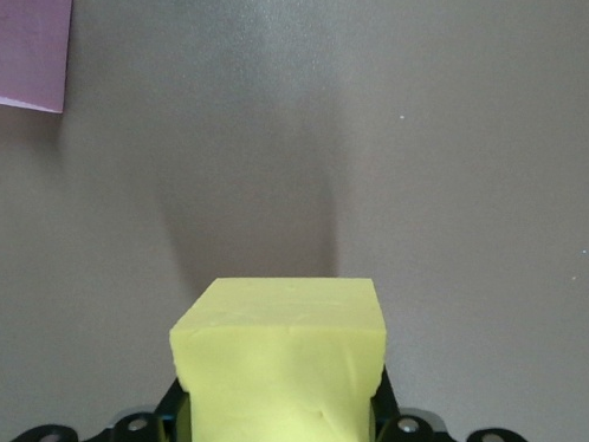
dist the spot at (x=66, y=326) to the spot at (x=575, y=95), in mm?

276

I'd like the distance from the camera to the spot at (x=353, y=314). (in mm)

139

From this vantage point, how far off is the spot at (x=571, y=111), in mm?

221

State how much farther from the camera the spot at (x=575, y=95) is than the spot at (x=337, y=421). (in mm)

84

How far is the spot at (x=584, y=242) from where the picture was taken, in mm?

230

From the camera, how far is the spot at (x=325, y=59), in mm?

216

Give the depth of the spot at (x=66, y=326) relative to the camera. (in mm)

228

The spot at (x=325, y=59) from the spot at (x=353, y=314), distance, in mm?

130

